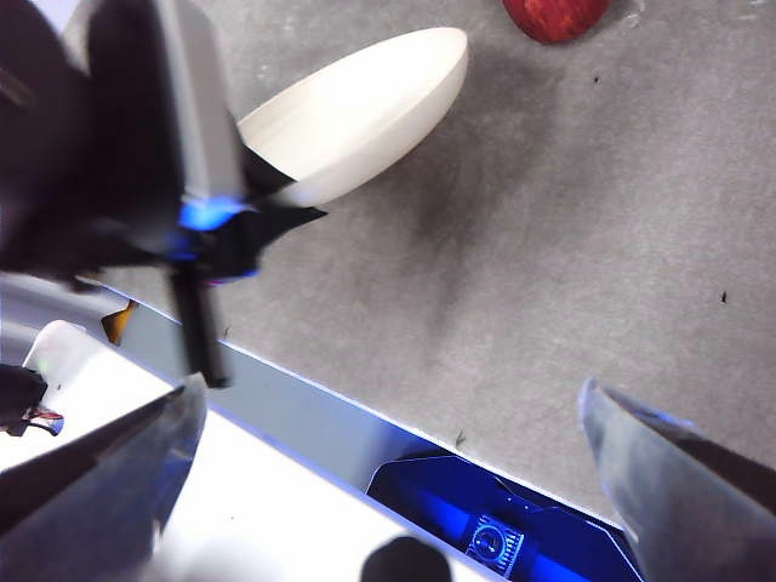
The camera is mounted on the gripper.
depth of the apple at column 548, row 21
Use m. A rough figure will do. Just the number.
0.34
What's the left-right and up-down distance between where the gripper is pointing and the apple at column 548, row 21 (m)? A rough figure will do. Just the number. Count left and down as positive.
-0.10, -0.10
